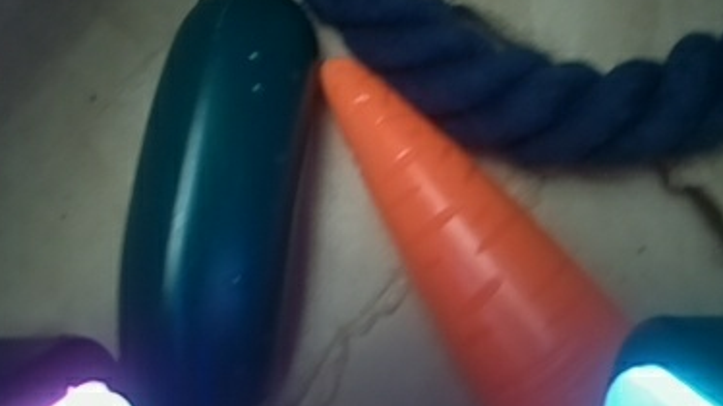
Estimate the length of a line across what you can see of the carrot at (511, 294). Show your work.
Physical size ≈ 2.2 cm
Opposite edges: (445, 337), (568, 258)
Size in the image = √((568 − 445)² + (337 − 258)²) = 146 px
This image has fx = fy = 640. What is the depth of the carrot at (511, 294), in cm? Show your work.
Depth = focal length × physical size ÷ size in the image = 640 × 2.2 ÷ 146 = 9.6 cm
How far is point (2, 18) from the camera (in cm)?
10.8
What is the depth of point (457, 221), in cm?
9.6
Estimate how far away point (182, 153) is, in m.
0.095
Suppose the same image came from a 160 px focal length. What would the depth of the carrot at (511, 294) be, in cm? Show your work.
Depth = focal length × physical size ÷ size in the image = 160 × 2.2 ÷ 146 = 2.4 cm
